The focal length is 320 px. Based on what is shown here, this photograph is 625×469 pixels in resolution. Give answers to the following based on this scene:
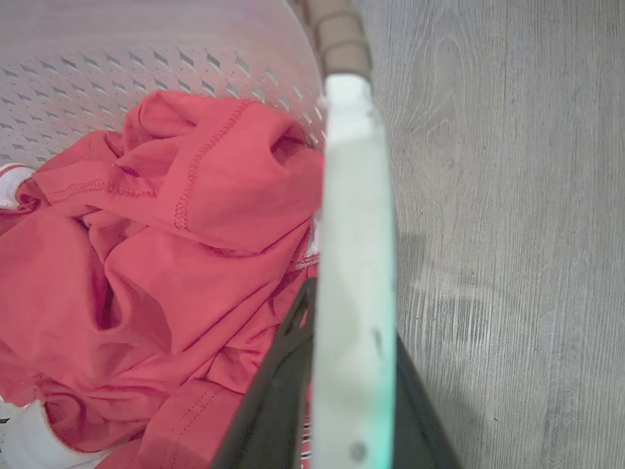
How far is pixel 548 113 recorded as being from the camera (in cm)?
36.5

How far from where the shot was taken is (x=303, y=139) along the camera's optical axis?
0.139 metres

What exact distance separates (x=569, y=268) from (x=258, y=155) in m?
0.391

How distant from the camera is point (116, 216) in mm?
153

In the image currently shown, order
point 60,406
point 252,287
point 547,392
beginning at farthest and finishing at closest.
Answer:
point 547,392 > point 60,406 > point 252,287

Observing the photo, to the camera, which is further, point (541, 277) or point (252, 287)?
point (541, 277)

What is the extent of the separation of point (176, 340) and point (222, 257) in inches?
1.74

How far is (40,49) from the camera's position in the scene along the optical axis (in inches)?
5.59

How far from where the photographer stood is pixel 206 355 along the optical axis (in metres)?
0.153

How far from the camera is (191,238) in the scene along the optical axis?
12.9 cm

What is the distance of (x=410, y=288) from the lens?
1.208 feet

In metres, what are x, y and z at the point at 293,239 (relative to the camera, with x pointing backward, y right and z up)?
(-0.142, -0.009, -0.002)

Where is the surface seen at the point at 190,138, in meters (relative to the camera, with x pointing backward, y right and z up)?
(-0.126, -0.047, 0.037)

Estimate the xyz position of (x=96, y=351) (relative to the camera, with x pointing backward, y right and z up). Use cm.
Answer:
(-14.7, -9.6, -5.2)

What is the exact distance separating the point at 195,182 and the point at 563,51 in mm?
482

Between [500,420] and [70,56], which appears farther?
[500,420]

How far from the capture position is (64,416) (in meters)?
0.159

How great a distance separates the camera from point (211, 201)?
4.75 inches

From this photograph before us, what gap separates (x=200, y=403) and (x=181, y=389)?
0.039 feet

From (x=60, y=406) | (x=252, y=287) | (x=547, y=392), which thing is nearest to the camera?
(x=252, y=287)

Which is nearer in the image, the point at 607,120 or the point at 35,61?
the point at 35,61

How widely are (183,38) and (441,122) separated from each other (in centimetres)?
33.7

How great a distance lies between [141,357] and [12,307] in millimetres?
70
